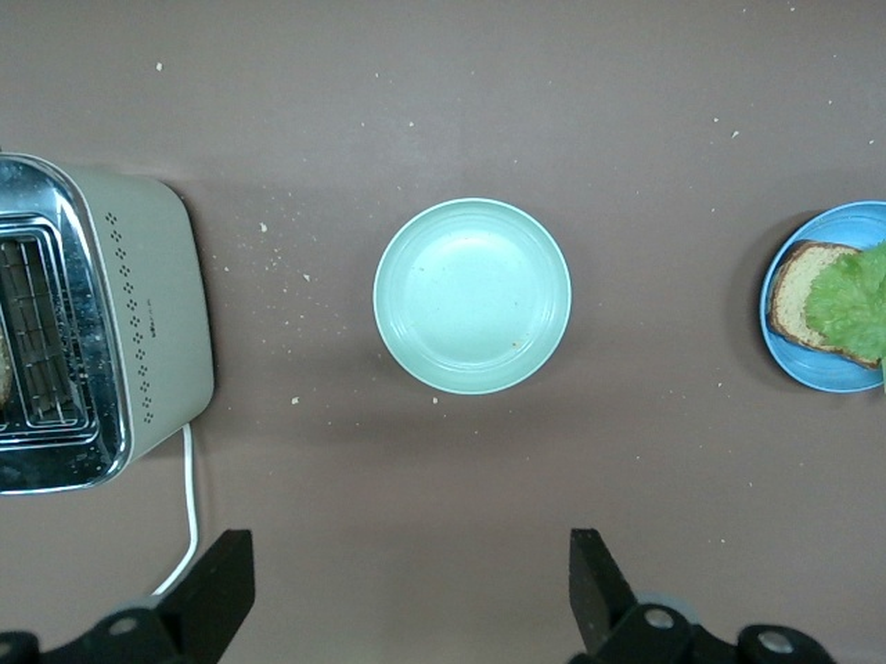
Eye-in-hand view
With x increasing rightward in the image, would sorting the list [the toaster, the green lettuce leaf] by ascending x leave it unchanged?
Yes
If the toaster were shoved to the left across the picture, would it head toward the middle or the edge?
The edge
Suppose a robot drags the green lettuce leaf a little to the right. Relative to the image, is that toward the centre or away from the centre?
Away from the centre
